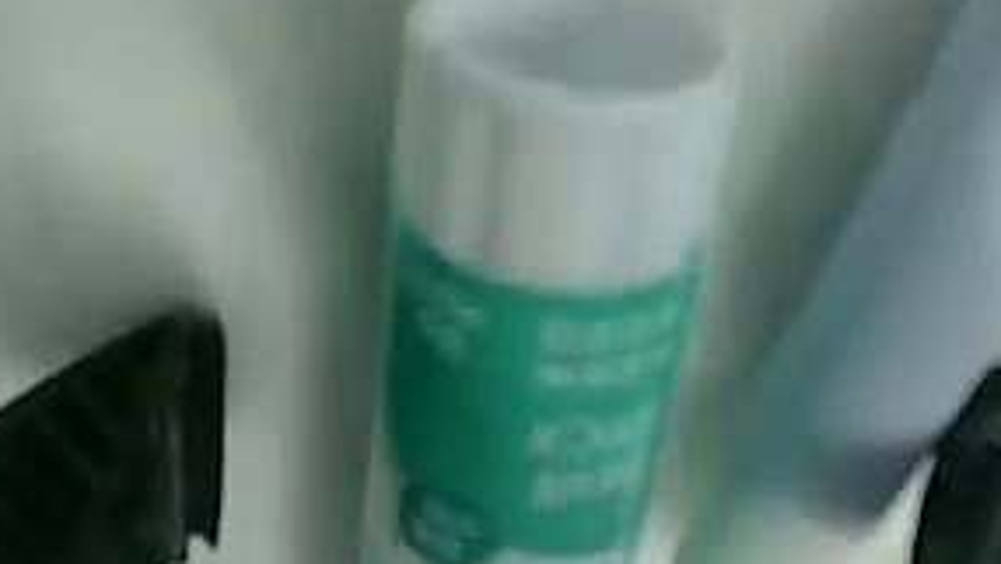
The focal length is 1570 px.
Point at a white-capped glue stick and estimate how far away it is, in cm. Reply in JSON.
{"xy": [561, 110], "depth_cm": 10.0}
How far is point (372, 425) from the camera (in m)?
0.134
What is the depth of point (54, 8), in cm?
11.5
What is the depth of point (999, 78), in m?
0.112
